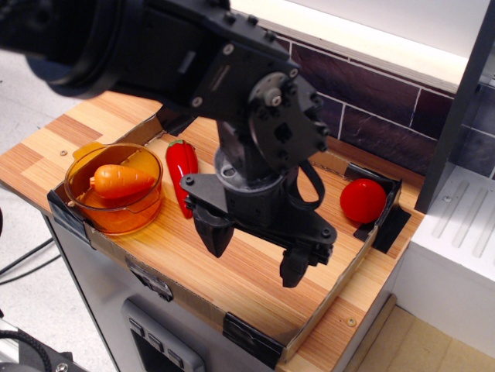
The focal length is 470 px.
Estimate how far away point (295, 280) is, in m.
0.31
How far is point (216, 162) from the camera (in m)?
0.25
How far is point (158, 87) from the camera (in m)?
0.16
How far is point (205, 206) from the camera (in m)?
0.30
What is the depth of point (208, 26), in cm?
15.2
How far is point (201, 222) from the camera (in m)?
0.30
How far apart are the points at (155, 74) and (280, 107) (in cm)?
5.7
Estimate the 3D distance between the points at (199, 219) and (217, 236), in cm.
2.7
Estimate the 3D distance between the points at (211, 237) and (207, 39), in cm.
17.8
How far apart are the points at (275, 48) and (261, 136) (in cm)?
4.0
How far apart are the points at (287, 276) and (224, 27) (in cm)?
19.3
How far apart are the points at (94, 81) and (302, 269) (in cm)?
19.3
